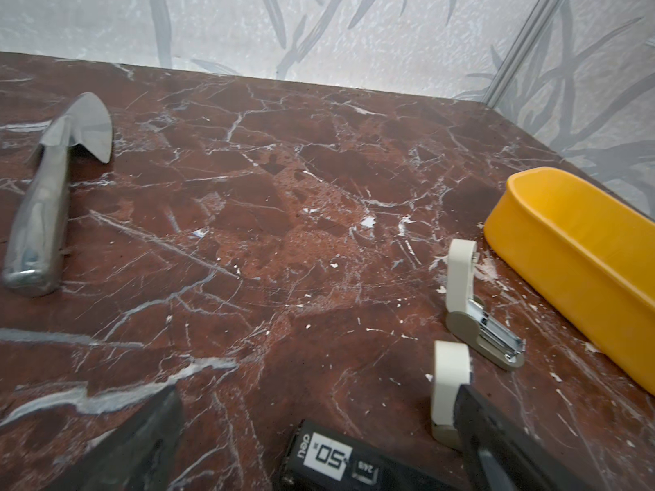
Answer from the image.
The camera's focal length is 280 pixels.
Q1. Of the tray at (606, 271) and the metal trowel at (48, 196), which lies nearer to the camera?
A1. The metal trowel is the nearer one.

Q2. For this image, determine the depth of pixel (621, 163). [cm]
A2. Looks like 59.0cm.

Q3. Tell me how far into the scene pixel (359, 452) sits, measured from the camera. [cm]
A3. That's 13.0cm.

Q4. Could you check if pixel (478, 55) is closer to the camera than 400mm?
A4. No

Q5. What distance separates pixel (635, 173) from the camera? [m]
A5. Estimated at 0.574m.

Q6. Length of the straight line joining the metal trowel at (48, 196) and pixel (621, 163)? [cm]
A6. That's roughly 90.8cm.

